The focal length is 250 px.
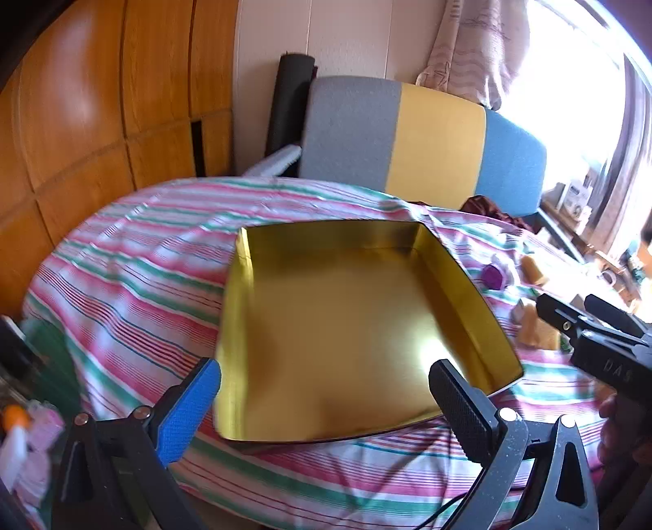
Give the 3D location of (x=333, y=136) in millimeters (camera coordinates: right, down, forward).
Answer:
(38, -612, 901)

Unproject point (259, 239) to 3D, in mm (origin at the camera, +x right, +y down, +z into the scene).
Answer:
(-91, -65, 341)

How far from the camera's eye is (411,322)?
288mm

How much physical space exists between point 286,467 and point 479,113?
1.236m

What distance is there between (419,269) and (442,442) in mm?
252

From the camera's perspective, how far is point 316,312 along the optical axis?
0.291m

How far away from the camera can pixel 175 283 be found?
1.021ft

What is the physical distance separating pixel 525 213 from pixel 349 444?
120.7 centimetres

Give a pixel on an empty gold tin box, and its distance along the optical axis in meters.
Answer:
(333, 318), 0.286 meters

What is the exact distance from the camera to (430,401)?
21.4 centimetres

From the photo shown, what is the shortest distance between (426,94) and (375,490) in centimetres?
117.5

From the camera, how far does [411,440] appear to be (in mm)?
183

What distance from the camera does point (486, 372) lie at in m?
0.229

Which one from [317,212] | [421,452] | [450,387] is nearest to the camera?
[450,387]

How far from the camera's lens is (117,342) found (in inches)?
8.83

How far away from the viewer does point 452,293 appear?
0.995 ft

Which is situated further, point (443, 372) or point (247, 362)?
point (247, 362)

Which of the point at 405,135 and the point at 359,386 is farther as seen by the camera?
the point at 405,135
